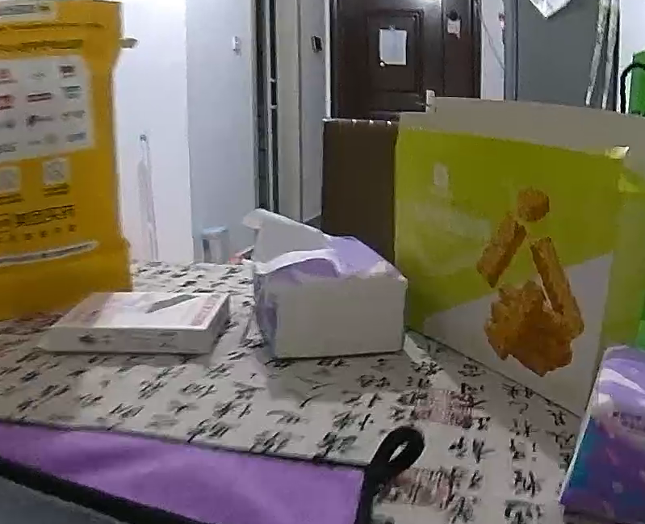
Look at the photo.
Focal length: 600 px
Query: Looking at this photo, what's the depth of the point at column 165, row 417? Use a full sentence.
Result: The estimated depth of the point at column 165, row 417 from the camera is 35.8 cm.
Query: Need to know the nearer one: the point at column 308, row 44 or the point at column 169, row 308. Use a full sentence.
Result: Comparing how far the point at column 308, row 44 and the point at column 169, row 308 are from the camera, the nearer is the point at column 169, row 308.
Query: What's the range from the camera to the point at column 288, row 507? Use a full sentence.
Result: The range from the camera to the point at column 288, row 507 is 26.2 cm.
